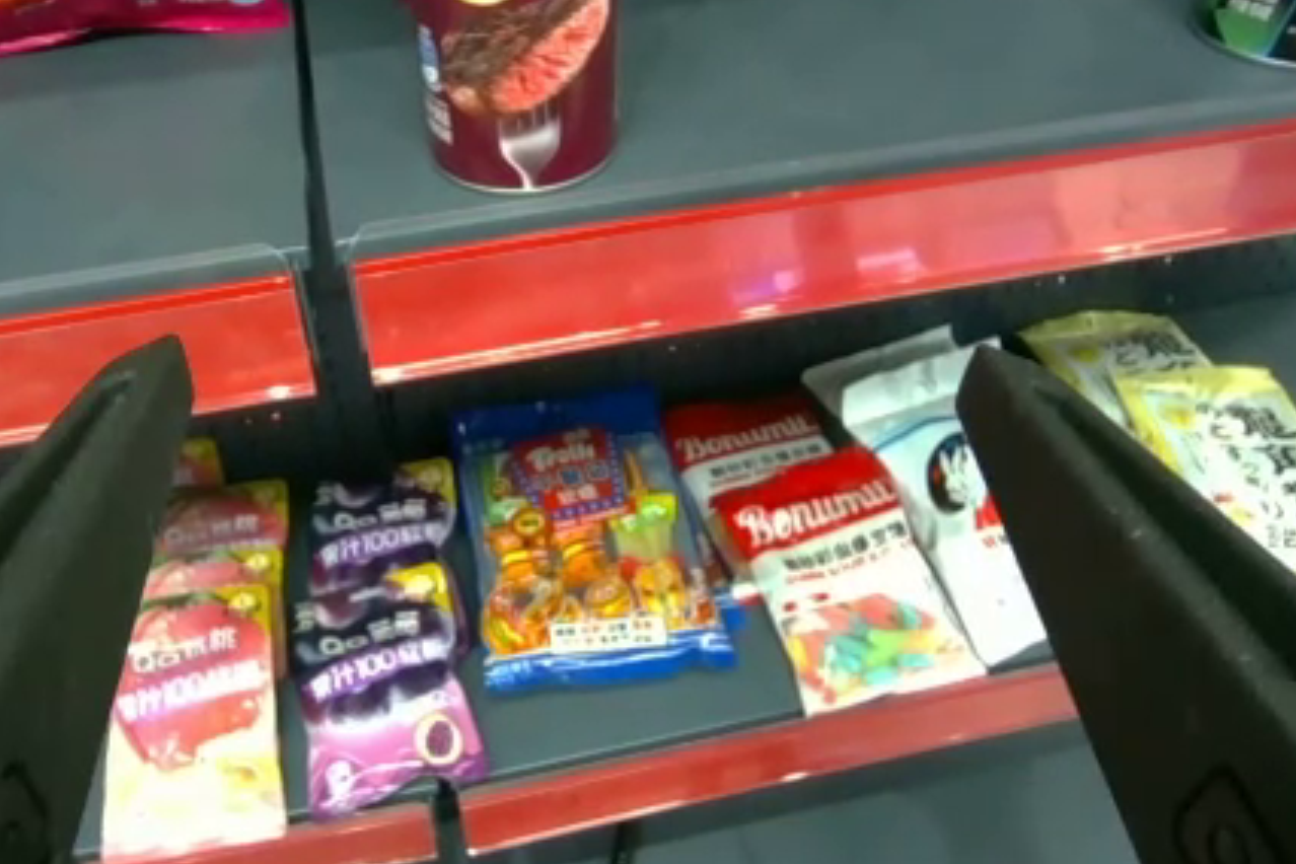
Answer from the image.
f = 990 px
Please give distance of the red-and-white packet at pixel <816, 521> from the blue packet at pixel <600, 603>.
It's about 161 millimetres.
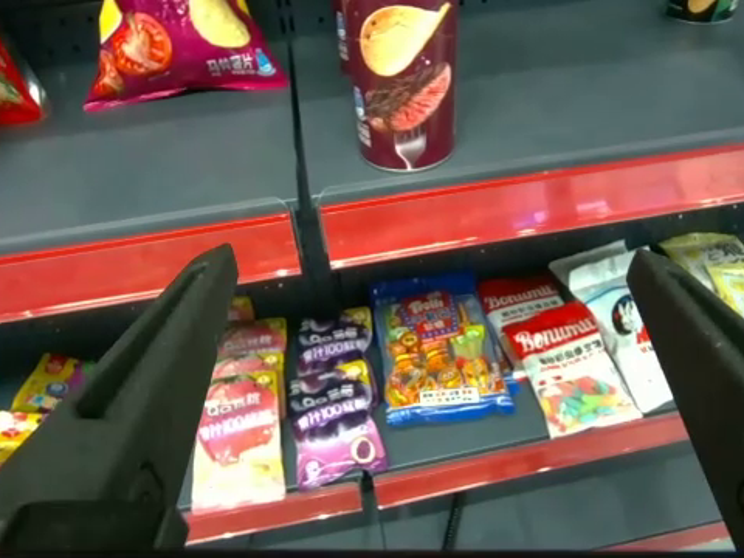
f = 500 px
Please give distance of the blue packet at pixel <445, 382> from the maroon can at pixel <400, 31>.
It's about 467 millimetres.
